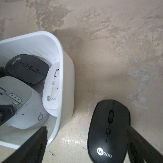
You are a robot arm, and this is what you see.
whats the distance to the loose black mouse at [108, 127] from the gripper fingers 2.1 in away.
